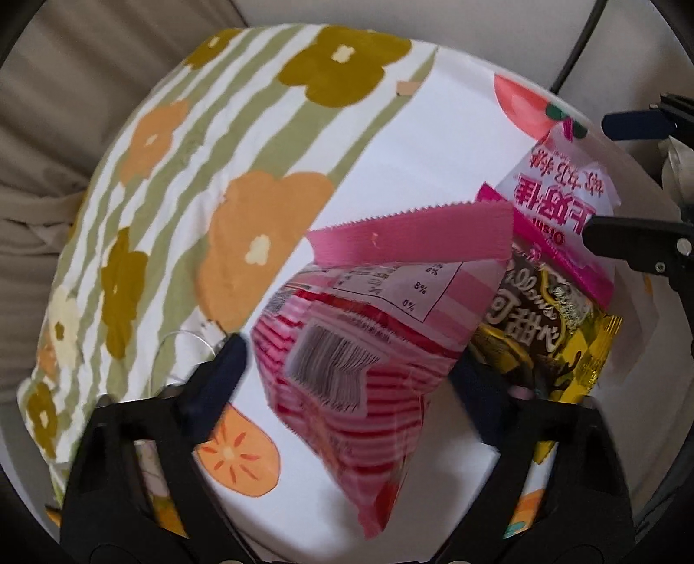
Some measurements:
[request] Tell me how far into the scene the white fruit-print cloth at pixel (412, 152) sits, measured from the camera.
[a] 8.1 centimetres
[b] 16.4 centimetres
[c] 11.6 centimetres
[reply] b
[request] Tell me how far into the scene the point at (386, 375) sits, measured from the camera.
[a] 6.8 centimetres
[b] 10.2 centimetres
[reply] a
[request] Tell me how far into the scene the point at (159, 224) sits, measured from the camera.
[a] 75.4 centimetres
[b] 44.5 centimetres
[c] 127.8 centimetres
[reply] b
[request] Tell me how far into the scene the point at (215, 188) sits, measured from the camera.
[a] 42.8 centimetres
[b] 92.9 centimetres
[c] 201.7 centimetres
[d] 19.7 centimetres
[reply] a
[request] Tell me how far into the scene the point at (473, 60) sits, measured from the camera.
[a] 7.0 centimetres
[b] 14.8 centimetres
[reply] b
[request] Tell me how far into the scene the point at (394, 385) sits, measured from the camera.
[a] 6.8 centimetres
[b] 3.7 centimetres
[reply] a
